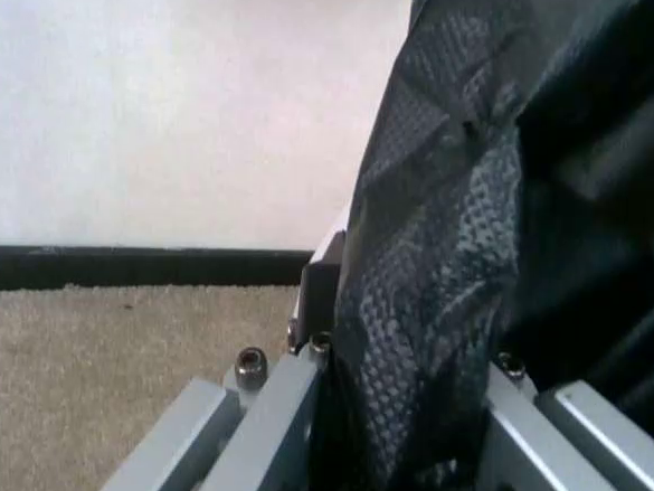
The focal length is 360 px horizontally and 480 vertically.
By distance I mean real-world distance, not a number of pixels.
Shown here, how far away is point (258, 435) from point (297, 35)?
0.378m

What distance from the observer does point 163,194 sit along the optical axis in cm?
43.4

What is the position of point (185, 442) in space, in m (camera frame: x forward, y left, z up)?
(0.066, 0.026, -0.027)

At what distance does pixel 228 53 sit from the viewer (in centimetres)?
37.9

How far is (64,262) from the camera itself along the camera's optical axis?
0.454 m

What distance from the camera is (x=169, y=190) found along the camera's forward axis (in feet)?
1.423

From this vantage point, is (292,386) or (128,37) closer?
(292,386)

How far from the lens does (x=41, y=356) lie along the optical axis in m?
0.417

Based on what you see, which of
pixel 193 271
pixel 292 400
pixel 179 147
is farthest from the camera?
pixel 193 271

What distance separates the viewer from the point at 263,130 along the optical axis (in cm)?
43.5

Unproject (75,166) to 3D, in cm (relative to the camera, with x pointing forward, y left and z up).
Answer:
(38.5, 27.0, 6.4)

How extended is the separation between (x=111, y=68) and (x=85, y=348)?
0.256 m

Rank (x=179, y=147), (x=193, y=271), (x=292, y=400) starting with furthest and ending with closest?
(x=193, y=271)
(x=179, y=147)
(x=292, y=400)

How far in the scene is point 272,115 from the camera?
1.409 ft

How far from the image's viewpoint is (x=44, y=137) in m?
0.361

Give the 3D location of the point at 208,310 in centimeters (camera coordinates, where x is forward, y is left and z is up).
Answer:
(52.5, 17.2, -7.1)

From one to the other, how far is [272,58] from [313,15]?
0.182 ft

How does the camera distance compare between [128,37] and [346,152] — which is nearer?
[128,37]

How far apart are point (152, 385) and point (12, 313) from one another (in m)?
0.184

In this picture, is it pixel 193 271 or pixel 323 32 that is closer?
pixel 323 32

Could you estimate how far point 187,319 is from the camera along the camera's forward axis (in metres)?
0.506

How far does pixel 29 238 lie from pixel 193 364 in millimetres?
220

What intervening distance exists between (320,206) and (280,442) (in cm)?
46.2
